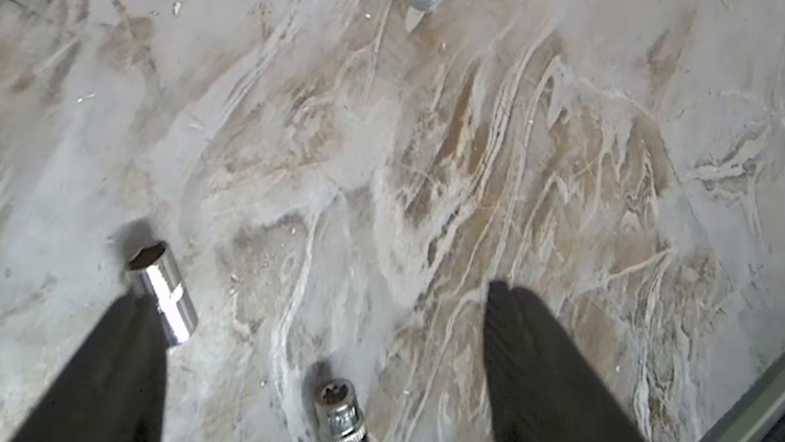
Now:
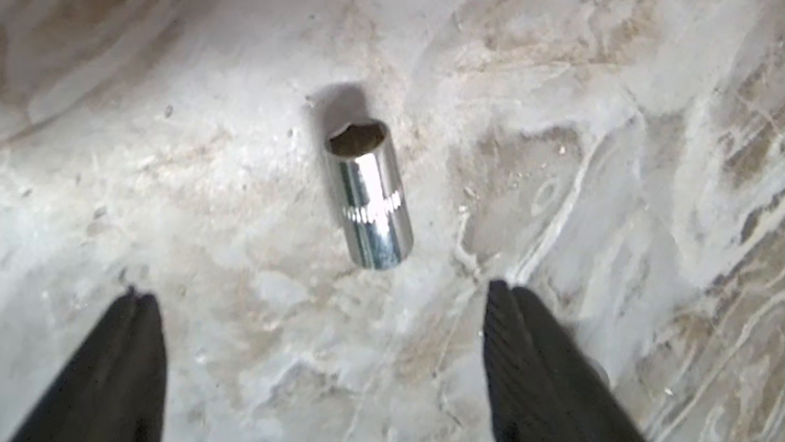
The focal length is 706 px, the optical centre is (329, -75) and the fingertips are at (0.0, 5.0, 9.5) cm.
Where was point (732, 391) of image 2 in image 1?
[450, 379]
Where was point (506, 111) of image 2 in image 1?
[249, 213]
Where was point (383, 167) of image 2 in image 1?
[168, 273]
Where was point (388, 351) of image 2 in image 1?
[196, 417]
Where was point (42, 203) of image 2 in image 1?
out of view
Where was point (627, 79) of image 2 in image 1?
[326, 170]
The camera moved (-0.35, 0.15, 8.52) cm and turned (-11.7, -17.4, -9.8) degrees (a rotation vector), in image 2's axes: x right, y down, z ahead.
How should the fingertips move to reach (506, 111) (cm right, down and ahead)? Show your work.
Match in image 1: (249, 213)
Lens distortion: small
Corrected for the turn = (249, 213) rotated by (11.7, 17.4, 9.8) degrees = (430, 57)
Disparity in x = 430 − 506 = -76 px
Pixels from centre = 430 − 329 = 101 px
Depth = (focal length × move right − pixels from centre × move ahead) / disparity = (706 × (-0.35) − 101 × 8.52) / (-76) = (-247.1 − 860.52) / (-76) = -1107.62 / (-76) = 14.6 cm
Right of the camera ≈ 3.7 cm
Down from the camera ≈ 3.6 cm
Offset = (right, down, depth) − fingertips = (3.7, 3.6, 14.6) − (0.0, 5.0, 9.5) = (3.7, -1.4, 5.1) cm
Between the fingers? no
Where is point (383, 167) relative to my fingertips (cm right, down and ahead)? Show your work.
Match in image 1: (168, 273)
Lens distortion: small, but non-square pixels can throw off triangulation
Estimated depth ≈ 13.5 cm
Right of the camera ≈ 1.0 cm
Down from the camera ≈ 4.3 cm
Offset = (right, down, depth) − fingertips = (1.0, 4.3, 13.5) − (0.0, 5.0, 9.5) = (1.0, -0.7, 4.0) cm
Between the fingers? no
